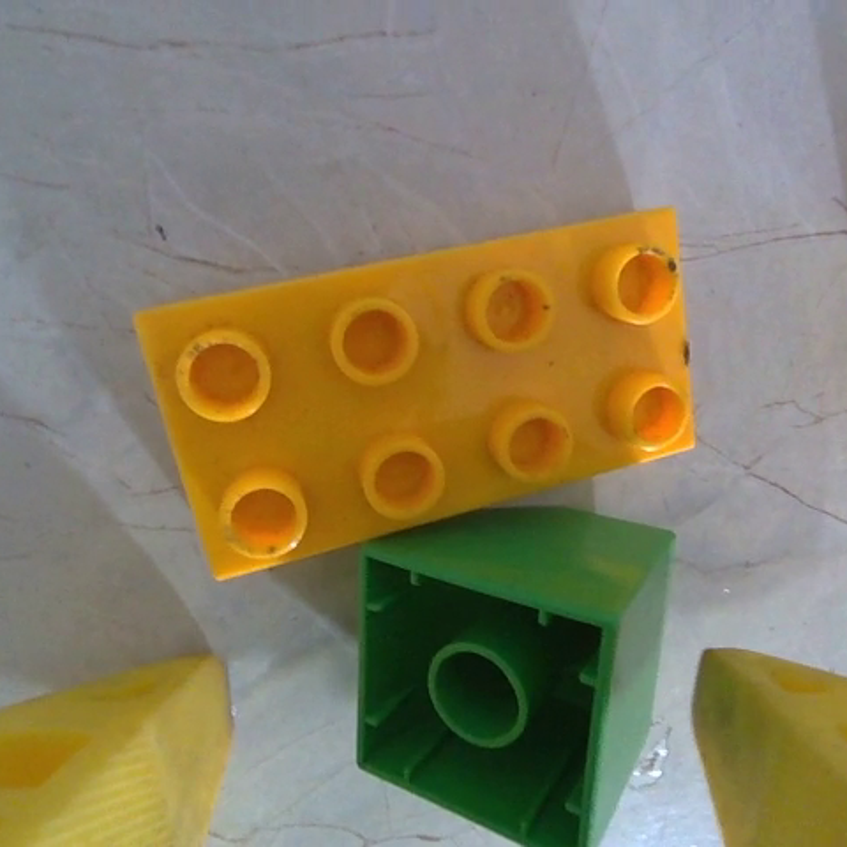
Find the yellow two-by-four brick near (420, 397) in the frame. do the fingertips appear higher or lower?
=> lower
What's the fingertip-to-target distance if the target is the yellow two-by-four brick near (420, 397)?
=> 4.1 centimetres
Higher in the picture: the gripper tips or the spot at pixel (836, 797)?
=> the gripper tips
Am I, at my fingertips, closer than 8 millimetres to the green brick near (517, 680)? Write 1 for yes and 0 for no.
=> 0
